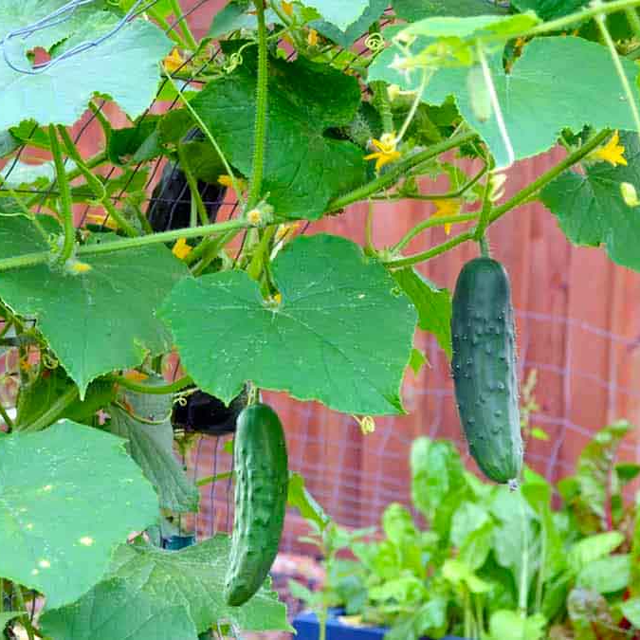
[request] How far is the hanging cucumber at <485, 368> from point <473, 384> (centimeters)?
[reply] 1.6cm.
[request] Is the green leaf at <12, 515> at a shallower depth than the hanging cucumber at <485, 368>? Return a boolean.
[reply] True
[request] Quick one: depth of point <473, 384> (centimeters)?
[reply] 132.4cm.
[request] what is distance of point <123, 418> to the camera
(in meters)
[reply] 1.537m.
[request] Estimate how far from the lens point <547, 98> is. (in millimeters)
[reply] 1139mm.
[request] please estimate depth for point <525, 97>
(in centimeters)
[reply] 113.5cm.
